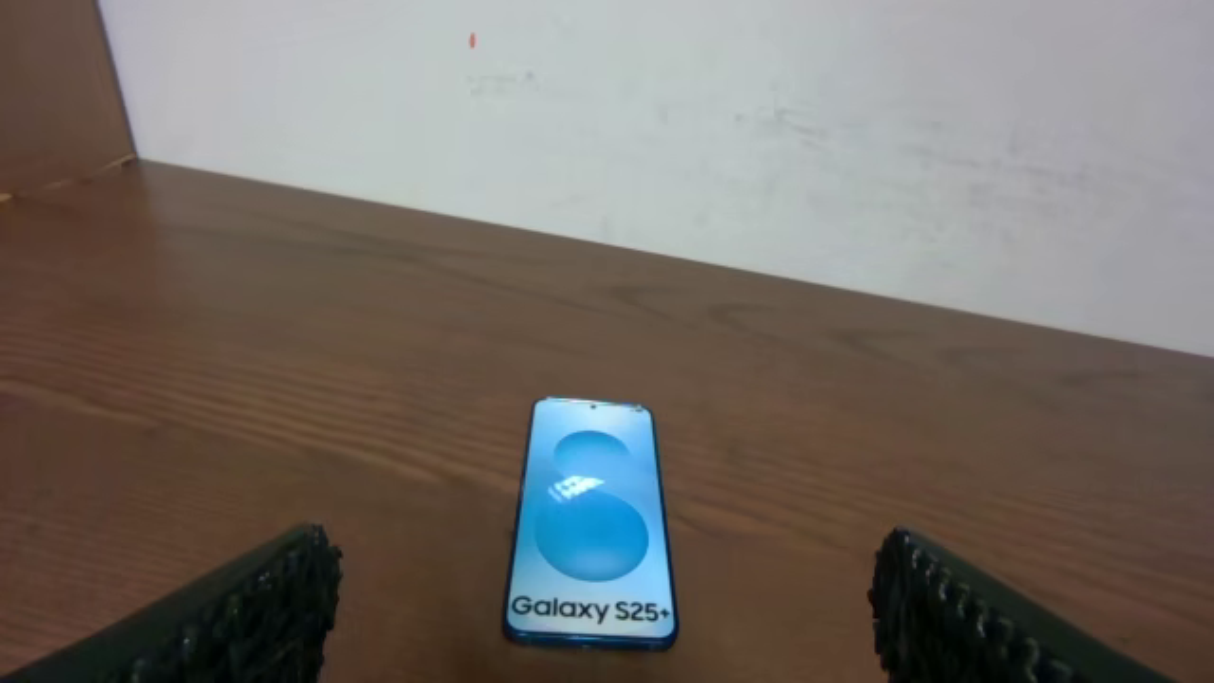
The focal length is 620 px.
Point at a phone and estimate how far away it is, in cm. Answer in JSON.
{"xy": [592, 575], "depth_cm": 27.8}
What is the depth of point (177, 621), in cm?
6.3
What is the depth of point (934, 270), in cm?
59.6
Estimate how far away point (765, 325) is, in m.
0.521
